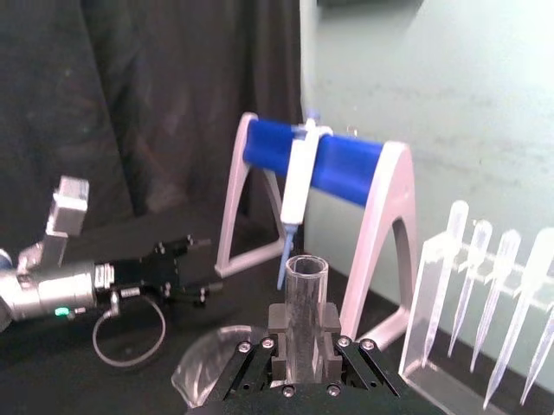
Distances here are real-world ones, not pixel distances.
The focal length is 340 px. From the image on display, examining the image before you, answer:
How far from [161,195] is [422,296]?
69.7cm

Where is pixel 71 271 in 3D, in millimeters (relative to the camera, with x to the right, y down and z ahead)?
(-237, 74, 392)

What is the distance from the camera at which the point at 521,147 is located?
59.8 centimetres

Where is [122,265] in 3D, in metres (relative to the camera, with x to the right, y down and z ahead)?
(-0.195, 0.074, 0.431)

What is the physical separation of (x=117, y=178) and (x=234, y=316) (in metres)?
0.463

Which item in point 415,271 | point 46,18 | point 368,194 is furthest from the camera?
point 46,18

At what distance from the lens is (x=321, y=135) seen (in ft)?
1.374

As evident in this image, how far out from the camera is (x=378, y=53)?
0.752m

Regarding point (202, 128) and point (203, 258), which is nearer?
point (203, 258)

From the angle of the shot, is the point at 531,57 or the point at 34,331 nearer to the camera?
the point at 34,331

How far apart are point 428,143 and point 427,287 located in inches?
18.16

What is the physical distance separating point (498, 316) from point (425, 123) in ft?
1.457

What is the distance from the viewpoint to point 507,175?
62.8cm

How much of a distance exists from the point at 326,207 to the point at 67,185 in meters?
0.793

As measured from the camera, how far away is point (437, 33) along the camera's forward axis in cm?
64.5

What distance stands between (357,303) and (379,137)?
54.0cm

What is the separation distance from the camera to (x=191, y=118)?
0.842 meters

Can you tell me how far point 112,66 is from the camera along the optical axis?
70.4cm

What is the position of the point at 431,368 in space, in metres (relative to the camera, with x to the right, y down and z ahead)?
(0.189, 0.196, 0.411)

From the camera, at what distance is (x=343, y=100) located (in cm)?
86.8

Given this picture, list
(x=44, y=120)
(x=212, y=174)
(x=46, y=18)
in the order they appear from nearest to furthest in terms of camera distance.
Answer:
(x=46, y=18) → (x=44, y=120) → (x=212, y=174)

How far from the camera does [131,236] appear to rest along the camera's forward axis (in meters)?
0.762

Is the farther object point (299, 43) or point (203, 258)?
point (299, 43)
